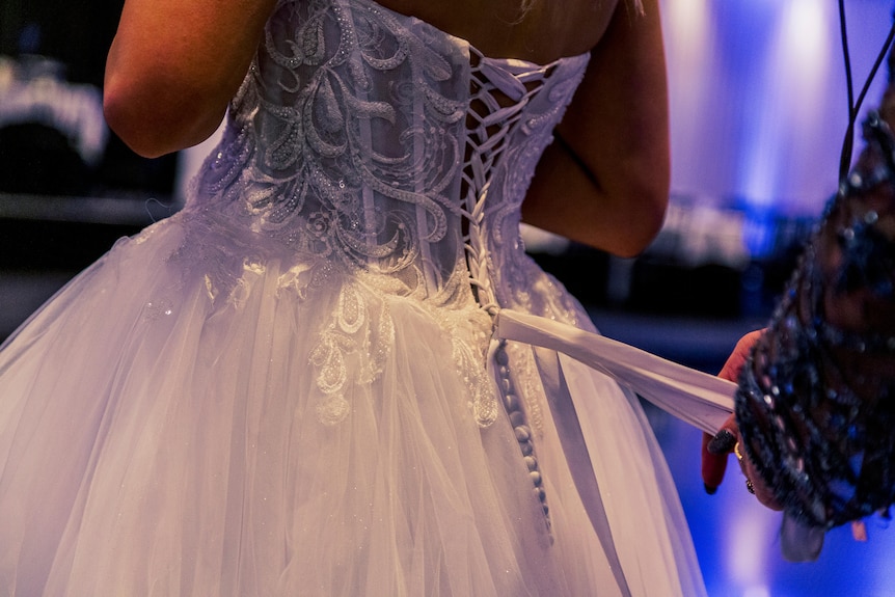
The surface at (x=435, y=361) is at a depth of 114.9 cm.
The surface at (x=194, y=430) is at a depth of 107.4 cm.
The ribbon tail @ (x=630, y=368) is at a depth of 110.0 cm.
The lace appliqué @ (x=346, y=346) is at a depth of 112.7 cm.
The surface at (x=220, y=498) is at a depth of 104.6 cm.
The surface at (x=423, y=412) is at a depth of 112.2 cm.
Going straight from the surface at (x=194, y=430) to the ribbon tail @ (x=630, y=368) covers 37.3 cm.
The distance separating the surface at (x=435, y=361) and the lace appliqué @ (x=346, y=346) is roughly 8.3 cm.
